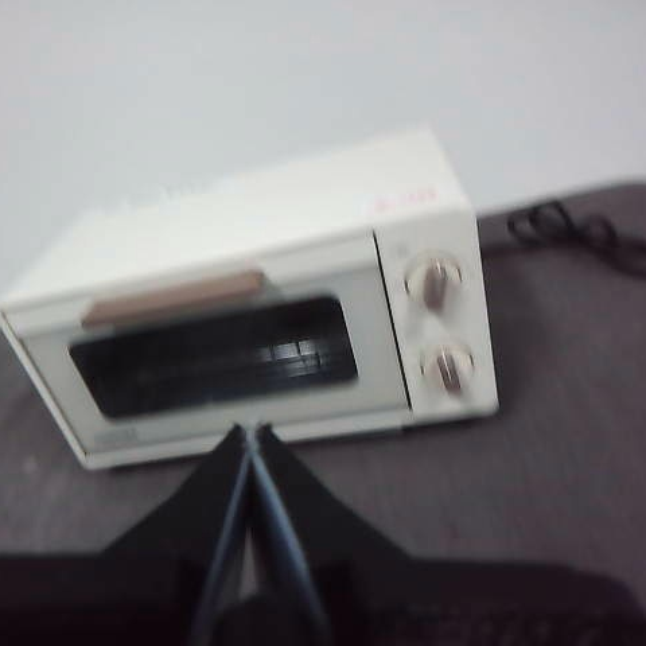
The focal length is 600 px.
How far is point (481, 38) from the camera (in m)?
0.72
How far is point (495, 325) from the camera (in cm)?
61.8
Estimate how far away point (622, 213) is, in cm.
74.6
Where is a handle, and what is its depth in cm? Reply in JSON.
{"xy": [225, 288], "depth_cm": 41.8}
